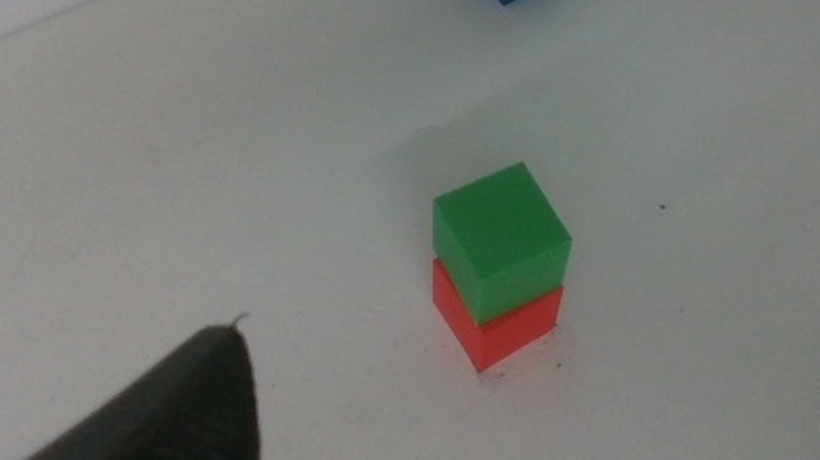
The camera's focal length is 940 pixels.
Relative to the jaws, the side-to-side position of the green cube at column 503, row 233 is 0.8 cm left.
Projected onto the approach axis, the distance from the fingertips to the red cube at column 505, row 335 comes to 31.7 cm.
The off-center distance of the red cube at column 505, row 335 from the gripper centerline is 0.8 cm left.
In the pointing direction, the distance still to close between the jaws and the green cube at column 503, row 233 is 29.2 cm.
